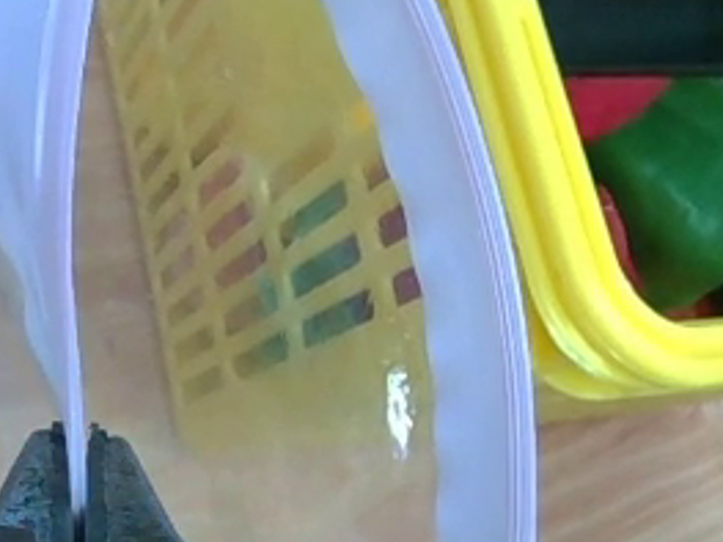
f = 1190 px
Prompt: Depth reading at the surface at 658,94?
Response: ~414 mm.

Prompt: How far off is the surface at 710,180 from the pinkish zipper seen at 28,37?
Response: ~335 mm.

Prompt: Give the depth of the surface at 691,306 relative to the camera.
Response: ~450 mm.

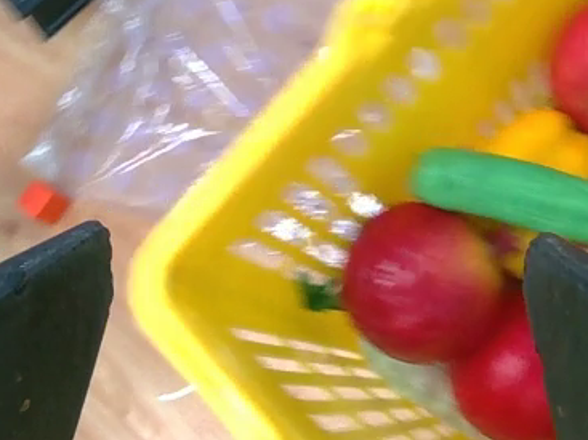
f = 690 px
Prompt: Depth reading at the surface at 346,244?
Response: ~336 mm.

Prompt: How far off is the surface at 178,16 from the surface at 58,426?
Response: ~513 mm.

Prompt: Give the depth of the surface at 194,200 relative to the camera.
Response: ~260 mm.

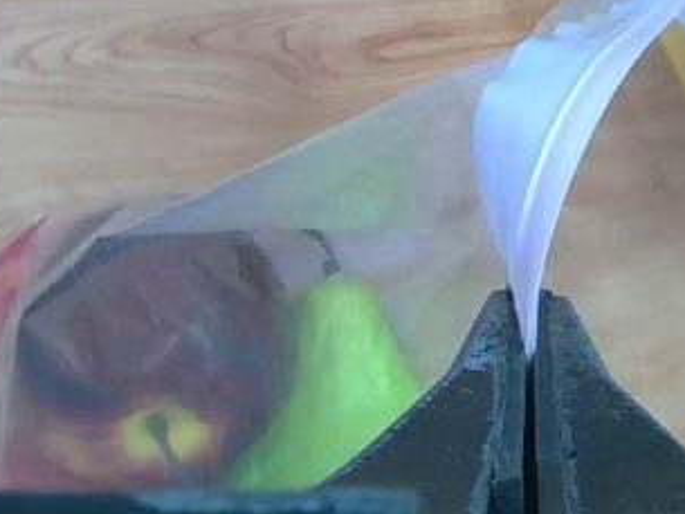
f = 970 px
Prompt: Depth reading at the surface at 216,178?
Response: ~451 mm.

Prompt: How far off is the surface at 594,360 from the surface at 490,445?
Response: ~28 mm.

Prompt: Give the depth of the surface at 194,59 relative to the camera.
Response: ~469 mm.

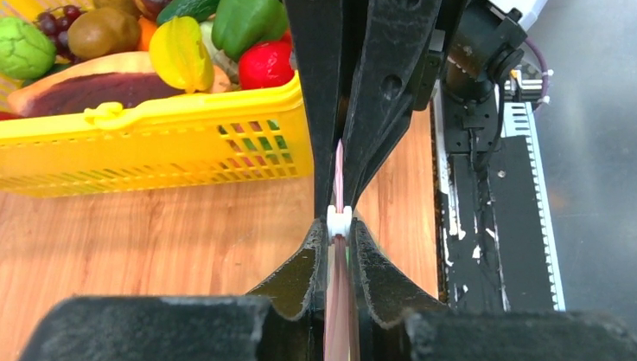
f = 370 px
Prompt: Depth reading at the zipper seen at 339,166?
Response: ~154 mm.

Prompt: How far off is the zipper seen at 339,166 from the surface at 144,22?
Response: ~459 mm.

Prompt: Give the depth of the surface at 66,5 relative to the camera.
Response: ~541 mm.

